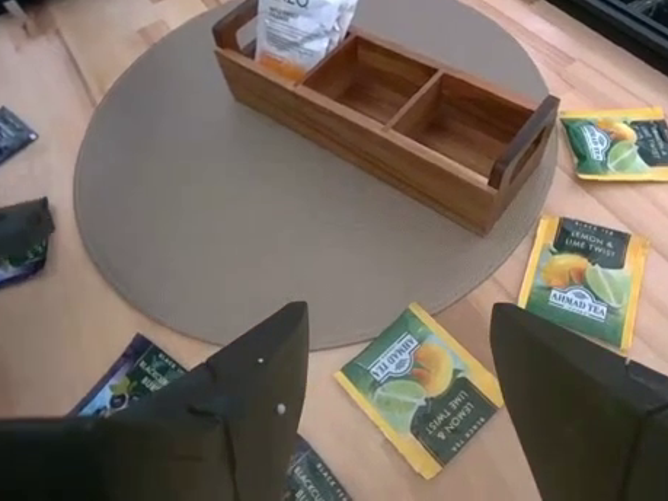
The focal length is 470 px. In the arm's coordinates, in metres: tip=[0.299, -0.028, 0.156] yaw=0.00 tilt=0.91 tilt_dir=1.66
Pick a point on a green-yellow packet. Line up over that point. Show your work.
Green-yellow packet: pixel (419, 385)
Spot straight below the gripper: (418, 438)
Offset right in the picture ≈ 0.002 m
Offset up in the picture ≈ 0.027 m
Picture right, in the arm's axes = (cos(yaw), sin(yaw)) = (cos(0.00), sin(0.00)) = (1.000, 0.000)
Picture up, in the arm's axes = (-sin(yaw), cos(yaw)) = (0.000, 1.000)
Move = offset right × picture right + offset up × picture up = 0.002 × (1.000, 0.000) + 0.027 × (0.000, 1.000) = (0.002, 0.027) m
New position = tip + move = (0.299, -0.028) + (0.002, 0.027) = (0.301, -0.001) m
Distance to move = √(0.002² + 0.027²) = 0.027 m
Already lined up (within 0.02 m)? 0.027 ≥ 0.02, so no
